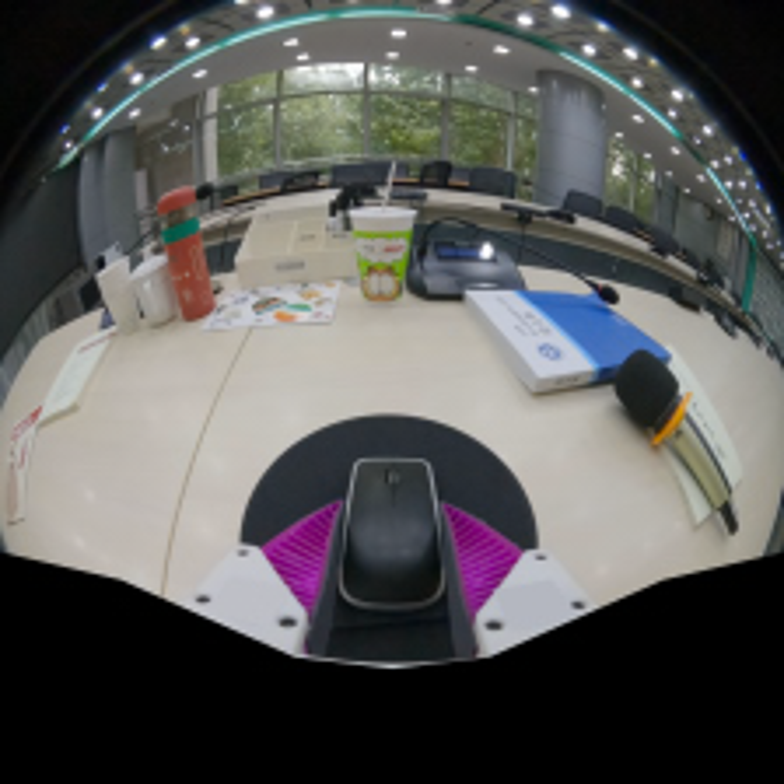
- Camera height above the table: 20.2 cm
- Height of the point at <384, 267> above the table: 6.2 cm
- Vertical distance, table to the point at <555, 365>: 2.7 cm
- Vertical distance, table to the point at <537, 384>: 1.7 cm
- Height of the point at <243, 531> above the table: 0.0 cm
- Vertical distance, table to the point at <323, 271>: 1.9 cm
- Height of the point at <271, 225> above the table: 9.6 cm
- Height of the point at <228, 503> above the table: 0.0 cm
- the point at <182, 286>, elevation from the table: 6.3 cm
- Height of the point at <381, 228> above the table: 11.8 cm
